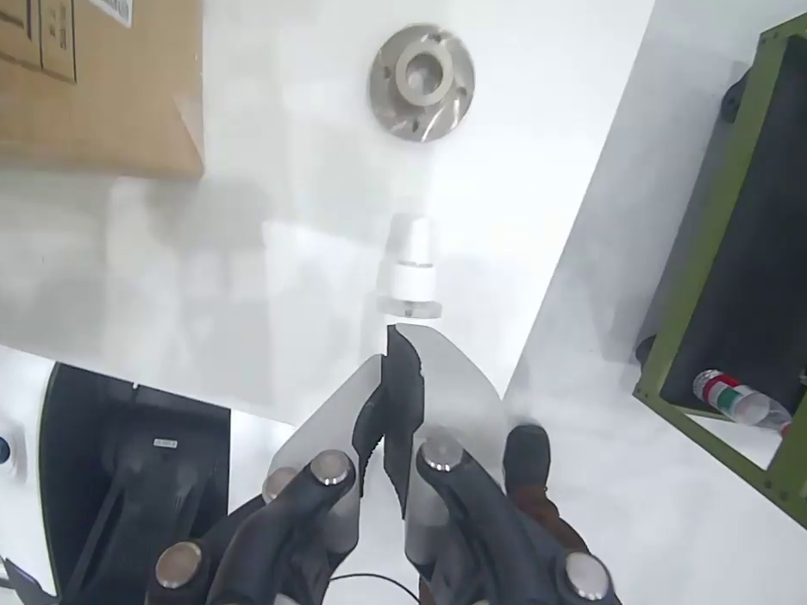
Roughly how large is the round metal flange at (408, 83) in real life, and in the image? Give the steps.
True size: about 5.7 cm
Edges: (369, 83), (474, 83)
Apparent size = 474 - 369 = 105 px
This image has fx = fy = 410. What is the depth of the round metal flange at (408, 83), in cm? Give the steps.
Depth = focal length * true size / apparent size = 410 * 5.7 / 105 = 22.3 cm
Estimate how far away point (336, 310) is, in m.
0.266
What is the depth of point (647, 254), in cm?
84.2
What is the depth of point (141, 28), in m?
0.165
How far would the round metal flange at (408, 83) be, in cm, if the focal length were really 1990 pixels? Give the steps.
Depth = focal length * true size / apparent size = 1990 * 5.7 / 105 = 108.0 cm
